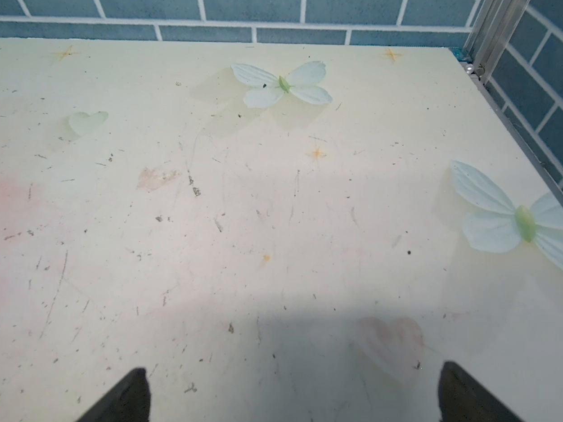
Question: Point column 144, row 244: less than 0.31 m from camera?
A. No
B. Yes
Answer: B.

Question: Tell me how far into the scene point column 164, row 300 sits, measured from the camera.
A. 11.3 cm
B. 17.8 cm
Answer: B.

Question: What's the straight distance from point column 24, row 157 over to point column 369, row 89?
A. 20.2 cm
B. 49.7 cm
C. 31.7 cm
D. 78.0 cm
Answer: C.

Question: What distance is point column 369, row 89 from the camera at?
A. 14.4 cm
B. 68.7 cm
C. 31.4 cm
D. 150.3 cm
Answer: C.

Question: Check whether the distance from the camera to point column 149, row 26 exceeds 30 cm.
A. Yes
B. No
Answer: A.

